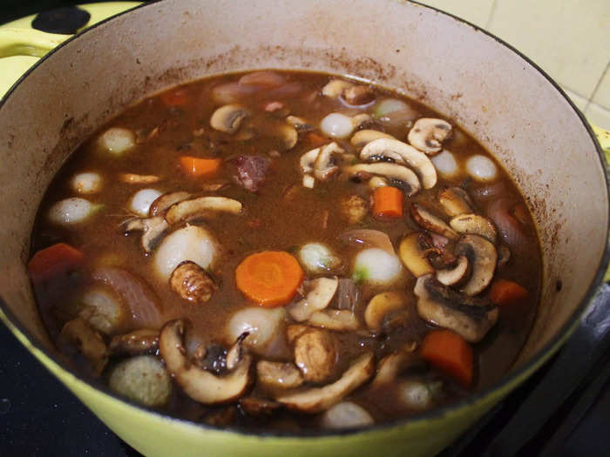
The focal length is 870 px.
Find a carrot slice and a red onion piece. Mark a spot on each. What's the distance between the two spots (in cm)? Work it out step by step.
Carrot slice: pixel (269, 278), depth ≈ 40.2 cm
Red onion piece: pixel (132, 295), depth ≈ 39.9 cm
Offset across the image ≈ 6.3 cm
Depth offset = 40.2 - 39.9 = 0.3 cm
Straight-line distance = sqrt(offset across the image^2 + depth offset^2) = sqrt(6.3^2 + 0.3^2) = 6.3 cm
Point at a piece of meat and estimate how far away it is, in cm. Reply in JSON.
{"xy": [251, 171], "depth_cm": 45.8}
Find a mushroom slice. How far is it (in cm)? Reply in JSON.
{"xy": [332, 389], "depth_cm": 35.9}
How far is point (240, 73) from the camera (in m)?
0.53
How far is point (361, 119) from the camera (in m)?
0.50
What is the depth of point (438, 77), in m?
0.51
